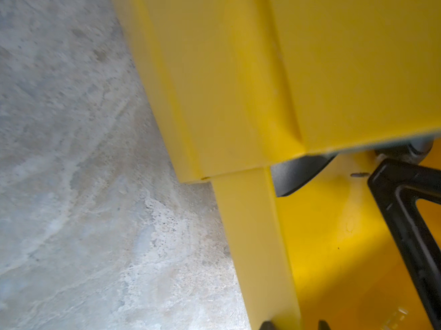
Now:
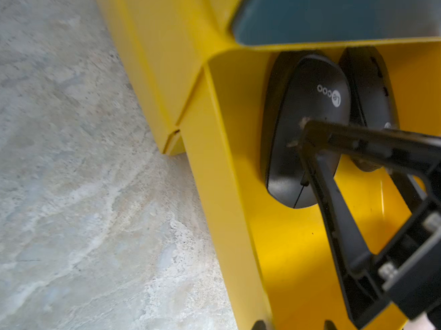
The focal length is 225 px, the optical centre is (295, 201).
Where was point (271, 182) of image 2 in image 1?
moved
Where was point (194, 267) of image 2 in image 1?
[177, 251]
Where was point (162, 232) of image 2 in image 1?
[136, 213]
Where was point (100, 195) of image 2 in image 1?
[53, 170]
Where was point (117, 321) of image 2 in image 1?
[91, 315]
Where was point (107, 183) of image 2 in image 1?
[61, 155]
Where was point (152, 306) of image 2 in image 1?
[132, 296]
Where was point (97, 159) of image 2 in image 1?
[44, 126]
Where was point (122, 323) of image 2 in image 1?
[97, 316]
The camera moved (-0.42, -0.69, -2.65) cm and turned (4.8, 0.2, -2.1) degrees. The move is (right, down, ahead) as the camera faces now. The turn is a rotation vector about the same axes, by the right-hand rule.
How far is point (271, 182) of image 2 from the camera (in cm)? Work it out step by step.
In image 1: it moved, so can't triangulate
Depth ≈ 15.0 cm
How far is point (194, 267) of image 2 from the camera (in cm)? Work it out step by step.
In image 1: (177, 251)
Lens distortion: small
With the camera's turn undone = (177, 251) rotated by (-4.8, -0.2, 2.1) degrees = (171, 267)
Parallax in x = 171 − 194 = -23 px
Pixels from centre = 171 − 295 = -124 px
Depth = (focal length × move right − pixels from centre × move ahead) / parallax = (225 × (-0.42) − (-124) × (-2.65)) / (-23) = (-94.5 − 328.6) / (-23) = -423.1 / (-23) = 18.4 cm
